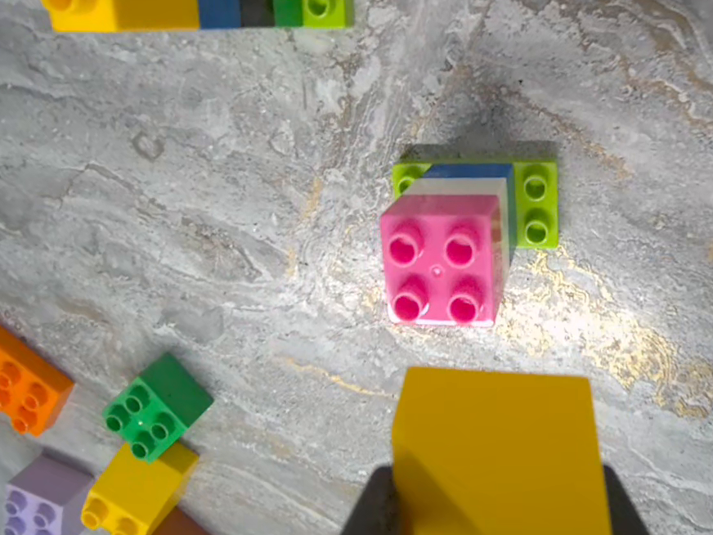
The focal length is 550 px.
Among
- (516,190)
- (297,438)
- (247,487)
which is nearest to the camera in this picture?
(516,190)

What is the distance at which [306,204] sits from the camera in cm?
24.3

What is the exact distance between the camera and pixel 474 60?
19.4cm

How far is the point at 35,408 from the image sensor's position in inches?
12.75

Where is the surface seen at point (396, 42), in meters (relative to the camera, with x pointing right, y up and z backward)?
(0.015, 0.079, -0.203)

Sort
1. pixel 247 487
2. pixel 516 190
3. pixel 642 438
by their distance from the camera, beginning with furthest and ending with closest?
pixel 247 487
pixel 642 438
pixel 516 190

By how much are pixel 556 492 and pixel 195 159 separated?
21.5 cm

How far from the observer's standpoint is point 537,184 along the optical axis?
19.2cm

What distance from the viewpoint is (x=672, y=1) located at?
15.9cm

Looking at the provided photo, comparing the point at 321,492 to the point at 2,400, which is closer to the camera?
the point at 321,492

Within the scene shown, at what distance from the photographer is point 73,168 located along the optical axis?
28.1cm

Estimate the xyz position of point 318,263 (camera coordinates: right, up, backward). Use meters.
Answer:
(-0.014, 0.003, -0.252)

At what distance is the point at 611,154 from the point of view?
186mm

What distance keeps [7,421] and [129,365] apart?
8.9 centimetres

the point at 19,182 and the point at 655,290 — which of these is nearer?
the point at 655,290

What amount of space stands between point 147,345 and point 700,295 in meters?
0.25

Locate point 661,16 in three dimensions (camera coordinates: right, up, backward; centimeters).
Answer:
(10.4, 8.0, -16.3)

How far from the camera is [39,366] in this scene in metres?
0.33

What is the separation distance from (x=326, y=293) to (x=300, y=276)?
13 millimetres

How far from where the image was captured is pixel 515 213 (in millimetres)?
195

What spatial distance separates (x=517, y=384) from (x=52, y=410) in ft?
0.97

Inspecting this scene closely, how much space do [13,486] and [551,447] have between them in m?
0.33

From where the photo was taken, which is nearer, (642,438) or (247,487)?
(642,438)
